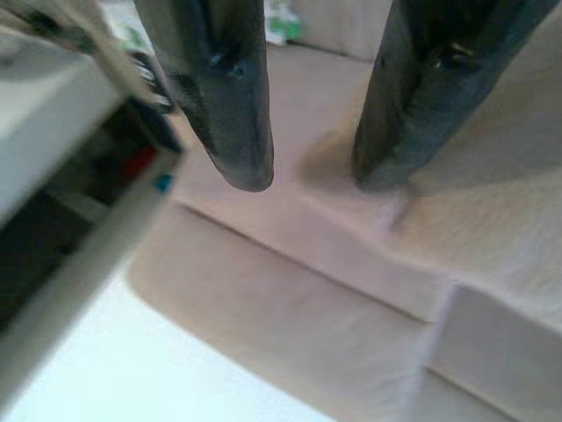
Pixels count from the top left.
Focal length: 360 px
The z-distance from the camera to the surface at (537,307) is 8.8cm.
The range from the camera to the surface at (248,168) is 8.1cm.
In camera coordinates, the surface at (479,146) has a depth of 9.8cm.
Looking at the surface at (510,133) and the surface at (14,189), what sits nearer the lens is the surface at (510,133).
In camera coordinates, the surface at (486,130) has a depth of 9.9cm.
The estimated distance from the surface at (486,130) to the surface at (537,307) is 4.8cm.
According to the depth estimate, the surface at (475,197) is 9.3cm from the camera.
